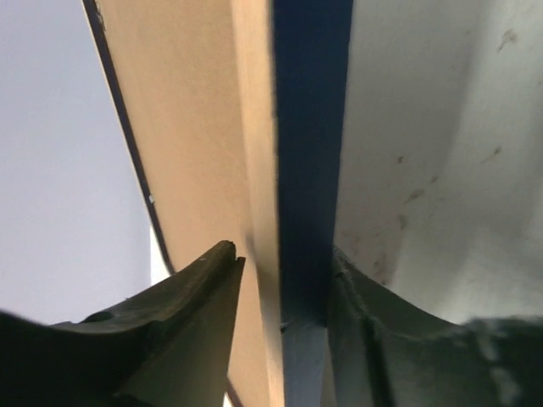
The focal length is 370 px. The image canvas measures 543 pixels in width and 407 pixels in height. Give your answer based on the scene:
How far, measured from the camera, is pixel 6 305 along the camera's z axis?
0.571m

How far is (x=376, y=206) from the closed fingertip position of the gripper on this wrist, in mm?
85

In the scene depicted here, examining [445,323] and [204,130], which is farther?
[204,130]

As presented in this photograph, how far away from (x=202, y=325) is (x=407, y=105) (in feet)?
0.501

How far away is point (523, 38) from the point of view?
0.138 meters

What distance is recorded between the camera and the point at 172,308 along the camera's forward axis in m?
0.081

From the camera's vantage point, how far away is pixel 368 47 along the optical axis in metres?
0.204

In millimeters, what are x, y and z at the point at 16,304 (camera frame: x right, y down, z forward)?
(-391, 156, 578)

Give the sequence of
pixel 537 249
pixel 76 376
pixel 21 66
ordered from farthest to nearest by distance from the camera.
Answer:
pixel 21 66 > pixel 537 249 > pixel 76 376

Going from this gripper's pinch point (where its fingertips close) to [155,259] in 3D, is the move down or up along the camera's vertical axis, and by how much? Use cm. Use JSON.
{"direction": "down", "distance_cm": 7.7}

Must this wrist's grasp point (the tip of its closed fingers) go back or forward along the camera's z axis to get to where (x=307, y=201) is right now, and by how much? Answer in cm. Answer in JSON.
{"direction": "back", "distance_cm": 5.0}

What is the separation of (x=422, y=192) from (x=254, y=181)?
0.113m

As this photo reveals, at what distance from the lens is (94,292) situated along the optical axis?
2.095 ft

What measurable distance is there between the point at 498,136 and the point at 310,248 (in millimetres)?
103

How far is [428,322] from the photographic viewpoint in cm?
7.0

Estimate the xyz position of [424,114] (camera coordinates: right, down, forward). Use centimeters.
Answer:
(7.6, -4.4, 17.9)

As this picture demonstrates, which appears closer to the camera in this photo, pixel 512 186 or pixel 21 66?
pixel 512 186

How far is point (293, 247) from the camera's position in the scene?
105 mm

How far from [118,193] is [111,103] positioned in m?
0.143

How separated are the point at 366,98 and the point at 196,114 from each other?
0.098 m

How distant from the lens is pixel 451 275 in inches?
6.80

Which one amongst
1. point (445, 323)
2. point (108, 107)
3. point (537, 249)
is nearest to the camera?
point (445, 323)

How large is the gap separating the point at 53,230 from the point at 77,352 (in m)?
0.619

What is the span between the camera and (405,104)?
18.7 centimetres

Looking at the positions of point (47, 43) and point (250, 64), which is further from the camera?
point (47, 43)

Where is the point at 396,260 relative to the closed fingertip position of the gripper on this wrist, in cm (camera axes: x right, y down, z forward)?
(6.7, 1.3, 5.1)

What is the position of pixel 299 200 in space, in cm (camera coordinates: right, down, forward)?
(0.8, -0.1, 9.8)
